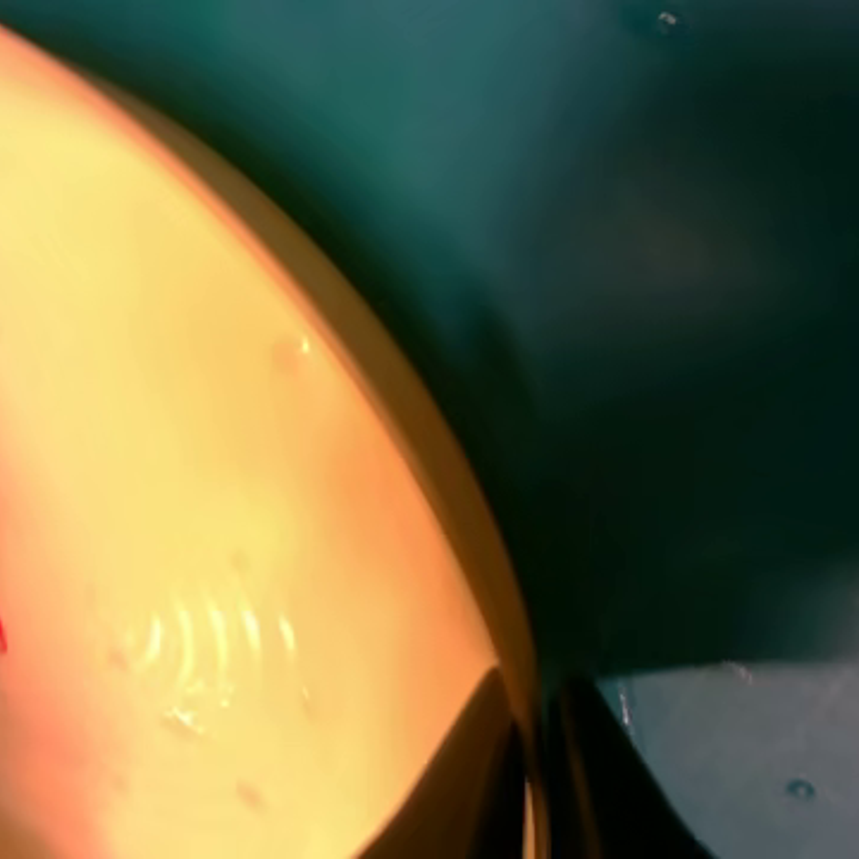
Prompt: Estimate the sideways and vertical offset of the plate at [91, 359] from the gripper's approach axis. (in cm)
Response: Aligning the claw with the plate at [91, 359] in the gripper's own frame takes 6.5 centimeters to the left and 3.3 centimeters up.

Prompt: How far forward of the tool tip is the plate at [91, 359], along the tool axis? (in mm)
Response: 34 millimeters forward.

